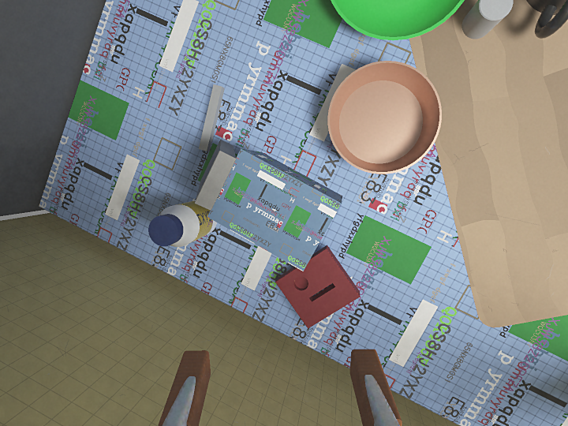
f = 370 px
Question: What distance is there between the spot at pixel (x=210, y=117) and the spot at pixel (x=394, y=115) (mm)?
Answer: 200 mm

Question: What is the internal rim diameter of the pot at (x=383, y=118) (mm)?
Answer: 102 mm

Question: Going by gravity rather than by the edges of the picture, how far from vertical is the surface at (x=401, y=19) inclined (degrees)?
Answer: 63 deg

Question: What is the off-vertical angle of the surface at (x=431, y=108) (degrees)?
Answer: 14 deg

